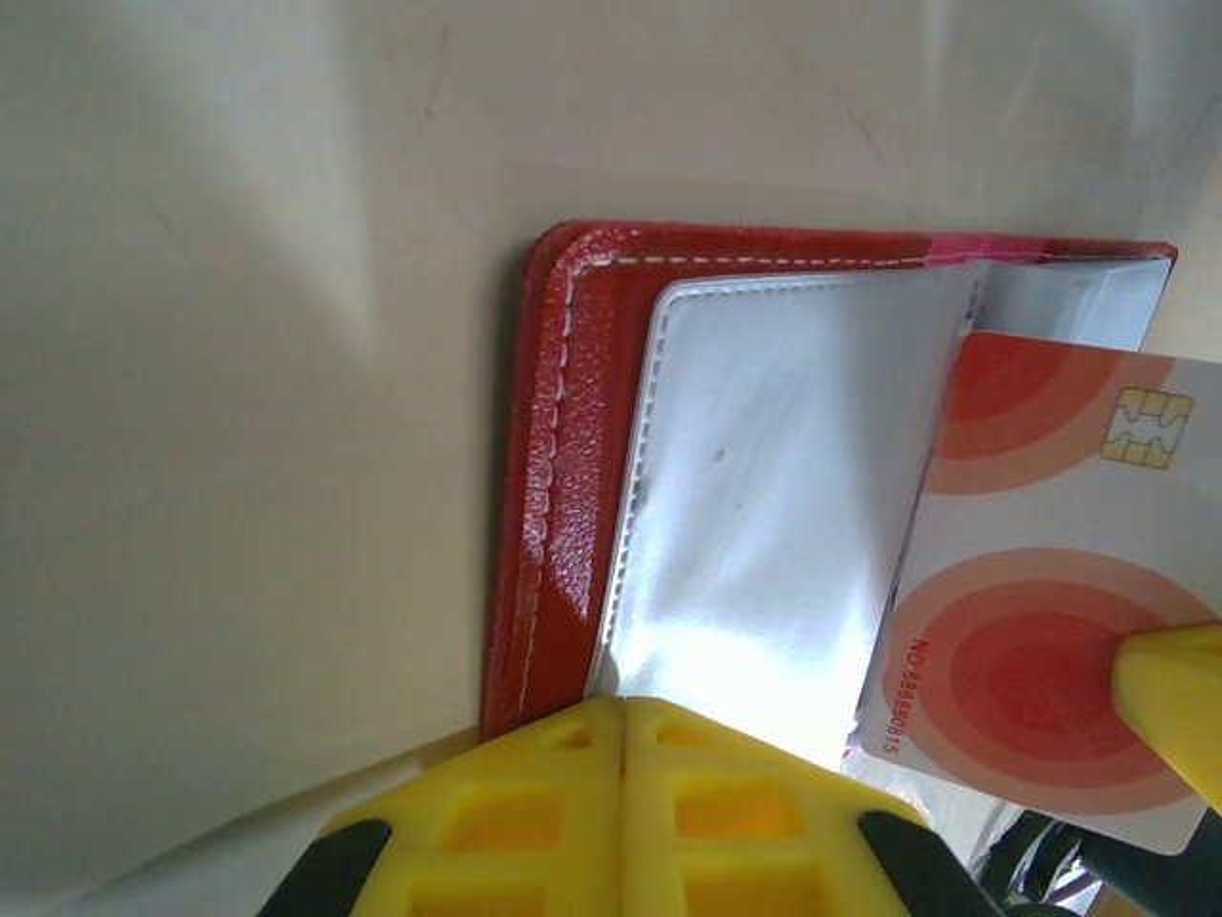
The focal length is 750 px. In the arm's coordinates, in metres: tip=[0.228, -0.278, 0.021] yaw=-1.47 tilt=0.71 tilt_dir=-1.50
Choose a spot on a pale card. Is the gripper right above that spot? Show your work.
Pale card: pixel (1041, 574)
Spot straight below the gripper: (607, 722)
Offset right in the image ≈ 0.071 m
Offset up in the image ≈ 0.001 m
Image right, in the arm's axes = (cos(yaw), sin(yaw)) = (cos(-1.47), sin(-1.47)) = (0.101, -0.995)
Image up, in the arm's axes = (-sin(yaw), cos(yaw)) = (0.995, 0.101)
Move = offset right × image right + offset up × image up = 0.071 × (0.101, -0.995) + 0.001 × (0.995, 0.101) = (0.008, -0.071) m
New position = tip + move = (0.228, -0.278) + (0.008, -0.071) = (0.236, -0.349) m
Distance to move = √(0.008² + (-0.071)²) = 0.071 m
Lined up (within 0.02 m)? 0.071 ≥ 0.02, so no
